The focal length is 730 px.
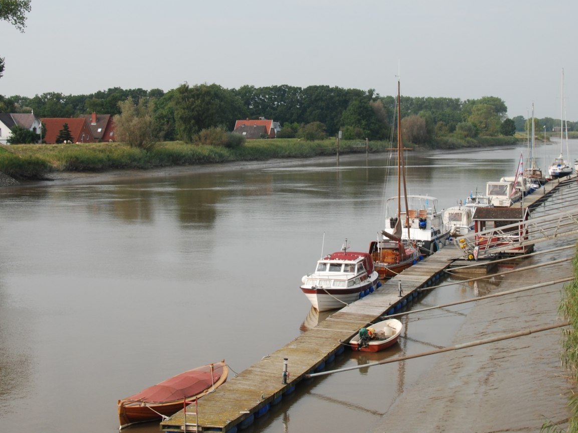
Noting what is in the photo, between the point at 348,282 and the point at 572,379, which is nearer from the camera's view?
the point at 572,379

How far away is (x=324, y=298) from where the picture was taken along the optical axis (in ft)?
86.2

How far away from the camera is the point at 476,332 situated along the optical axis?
22778 mm

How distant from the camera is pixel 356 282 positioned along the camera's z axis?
26.9 meters

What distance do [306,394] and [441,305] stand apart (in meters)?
4.78

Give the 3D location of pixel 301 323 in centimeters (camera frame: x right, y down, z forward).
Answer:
(43, 376, 2551)

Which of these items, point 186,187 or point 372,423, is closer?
point 372,423

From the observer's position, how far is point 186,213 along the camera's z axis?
5570 centimetres

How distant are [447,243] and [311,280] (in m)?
15.1

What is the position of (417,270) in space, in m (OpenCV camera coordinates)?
(5.64, 2.36, 31.73)

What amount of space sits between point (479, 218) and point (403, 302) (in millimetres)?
11626

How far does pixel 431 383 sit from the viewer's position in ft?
61.8

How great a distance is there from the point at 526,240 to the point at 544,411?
78.9 feet

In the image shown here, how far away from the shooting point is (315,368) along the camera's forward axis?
19.5 meters

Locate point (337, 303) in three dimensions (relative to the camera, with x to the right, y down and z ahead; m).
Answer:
(1.78, 3.17, 26.55)

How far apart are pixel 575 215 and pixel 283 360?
25.4 metres

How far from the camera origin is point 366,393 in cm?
1900

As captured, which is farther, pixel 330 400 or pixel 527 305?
pixel 527 305

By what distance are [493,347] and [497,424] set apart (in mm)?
5857

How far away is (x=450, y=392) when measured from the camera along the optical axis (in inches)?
695

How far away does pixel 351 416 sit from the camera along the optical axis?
57.6 feet

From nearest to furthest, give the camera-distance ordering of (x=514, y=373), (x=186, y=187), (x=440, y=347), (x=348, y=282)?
(x=514, y=373) < (x=440, y=347) < (x=348, y=282) < (x=186, y=187)

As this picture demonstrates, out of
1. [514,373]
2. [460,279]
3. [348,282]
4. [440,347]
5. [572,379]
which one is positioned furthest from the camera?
[460,279]
